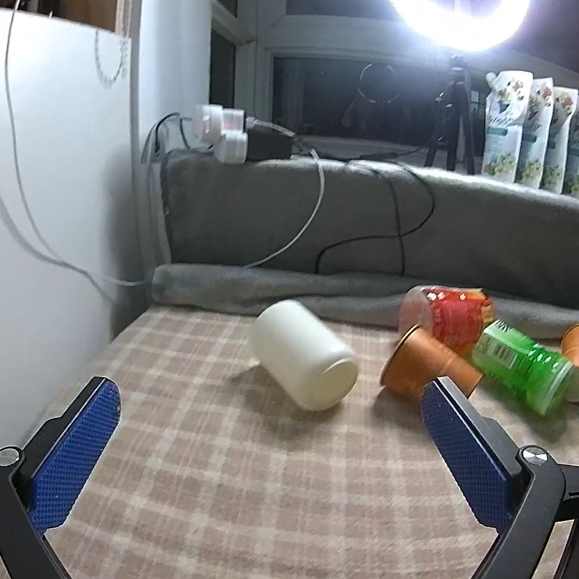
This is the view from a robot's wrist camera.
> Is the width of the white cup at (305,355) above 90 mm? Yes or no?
No.
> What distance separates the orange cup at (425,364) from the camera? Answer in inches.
11.6
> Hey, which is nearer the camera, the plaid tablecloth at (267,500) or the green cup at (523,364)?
plaid tablecloth
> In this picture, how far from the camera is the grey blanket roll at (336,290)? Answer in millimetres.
462
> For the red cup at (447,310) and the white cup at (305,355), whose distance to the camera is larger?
red cup
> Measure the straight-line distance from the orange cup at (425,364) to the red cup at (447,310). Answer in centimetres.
8.0
